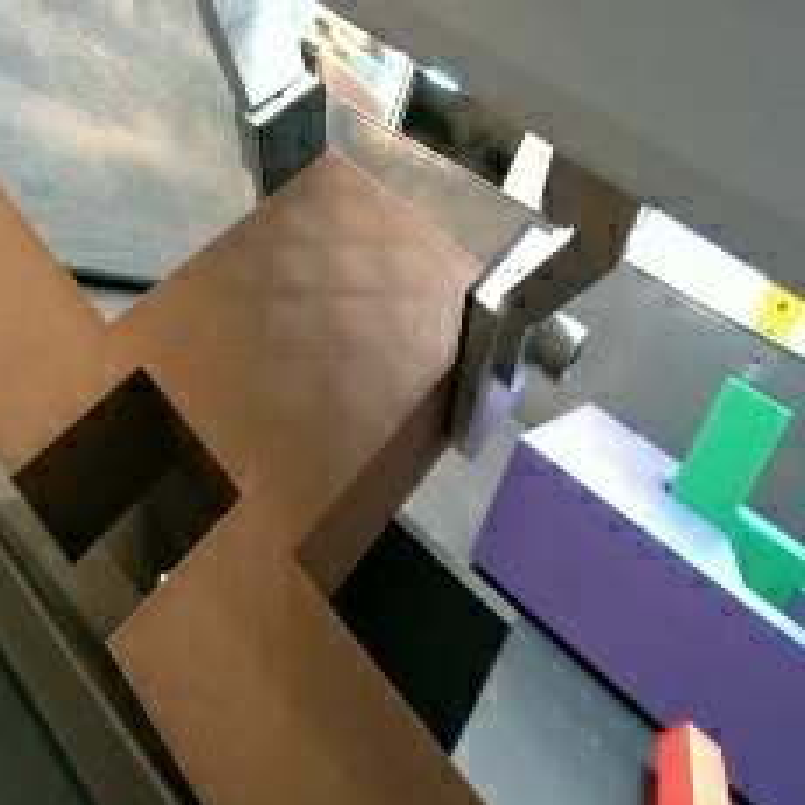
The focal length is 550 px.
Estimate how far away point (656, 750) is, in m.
0.215
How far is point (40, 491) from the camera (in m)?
0.113
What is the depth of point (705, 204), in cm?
6.1
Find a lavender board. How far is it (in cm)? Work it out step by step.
Location: (582, 526)
Edge pixels: (622, 687), (734, 557)
Apparent span = √((734 - 622)² + (687 - 557)²) = 172 px
Actual span ≈ 7.1 cm
Distance from the camera = focal length · actual span / apparent span = 550 · 7.1 / 172 = 22.7 cm
